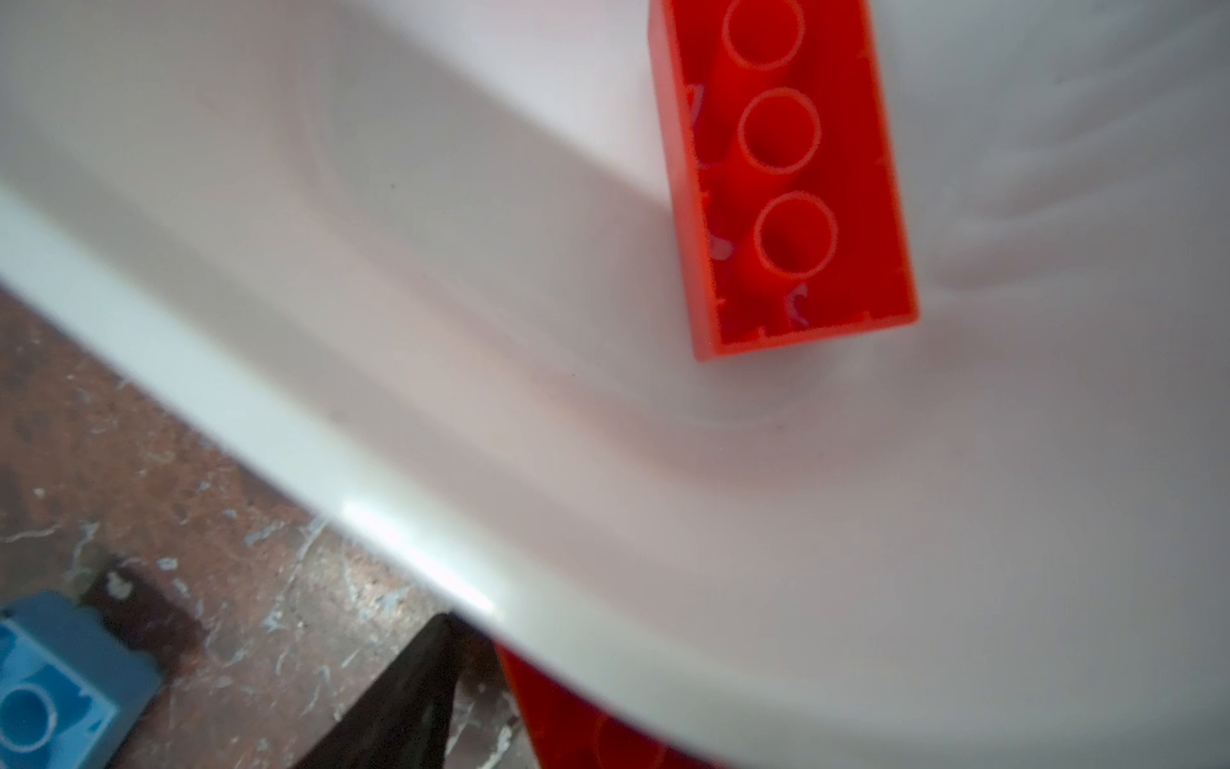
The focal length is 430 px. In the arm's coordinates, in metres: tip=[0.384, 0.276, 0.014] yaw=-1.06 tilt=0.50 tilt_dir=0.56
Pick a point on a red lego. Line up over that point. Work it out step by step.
Red lego: at (565, 719)
Where the gripper would land: (593, 634)
Offset right in the image ≈ -0.004 m
Offset up in the image ≈ -0.006 m
Image right, in the arm's axes = (cos(yaw), sin(yaw)) = (cos(-1.06), sin(-1.06)) = (0.489, -0.872)
Image up, in the arm's axes = (-sin(yaw), cos(yaw)) = (0.872, 0.489)
Move = offset right × image right + offset up × image up = -0.004 × (0.489, -0.872) + (-0.006) × (0.872, 0.489) = (-0.007, 0.001) m
New position = tip + move = (0.384, 0.276) + (-0.007, 0.001) = (0.377, 0.277) m
Length of the move = √((-0.007)² + 0.001²) = 0.007 m
Lined up already (within 0.02 m)? 0.007 < 0.02, so yes
